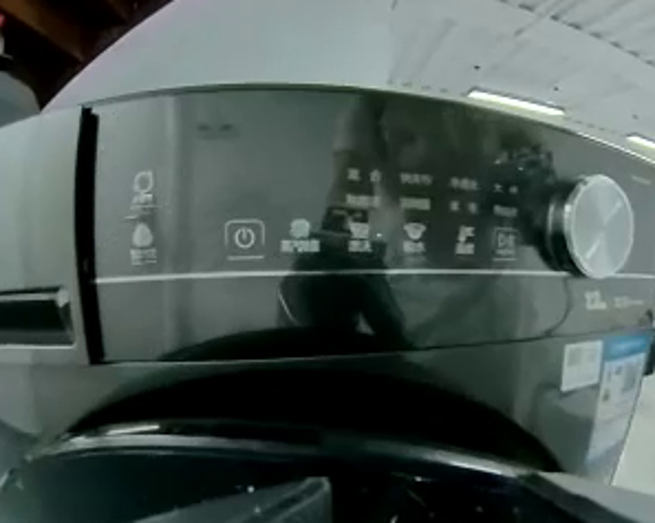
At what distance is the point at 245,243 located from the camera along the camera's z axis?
0.557 feet

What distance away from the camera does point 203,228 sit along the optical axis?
6.67 inches

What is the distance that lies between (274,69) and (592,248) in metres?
1.796

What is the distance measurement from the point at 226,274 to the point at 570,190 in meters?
0.196

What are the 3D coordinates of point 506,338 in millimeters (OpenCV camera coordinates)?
(105, 44, 174)

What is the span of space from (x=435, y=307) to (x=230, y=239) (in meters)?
0.111

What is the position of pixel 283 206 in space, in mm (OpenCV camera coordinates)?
(-22, -27, 169)

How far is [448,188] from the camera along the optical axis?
0.170 m

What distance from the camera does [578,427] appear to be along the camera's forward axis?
17.8 cm

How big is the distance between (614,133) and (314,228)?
6.085m

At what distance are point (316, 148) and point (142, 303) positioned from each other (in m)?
0.117

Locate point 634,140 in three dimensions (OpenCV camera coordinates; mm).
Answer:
(4621, -2218, 3809)

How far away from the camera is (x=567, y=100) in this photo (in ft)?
11.397

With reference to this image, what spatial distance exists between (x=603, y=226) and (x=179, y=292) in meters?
0.240

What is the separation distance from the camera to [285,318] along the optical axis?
0.172m

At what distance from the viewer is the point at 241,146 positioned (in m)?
0.168

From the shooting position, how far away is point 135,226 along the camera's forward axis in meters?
0.170

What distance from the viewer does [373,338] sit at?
0.566 ft
